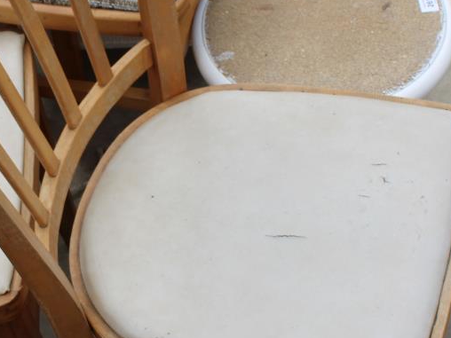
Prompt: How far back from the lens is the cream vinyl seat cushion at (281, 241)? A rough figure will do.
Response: 1.3 m.

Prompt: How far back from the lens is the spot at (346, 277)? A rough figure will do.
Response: 1.2 m.

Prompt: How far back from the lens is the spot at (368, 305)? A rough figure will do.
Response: 1.2 m.

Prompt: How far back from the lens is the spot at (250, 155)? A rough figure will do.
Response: 1.3 m.

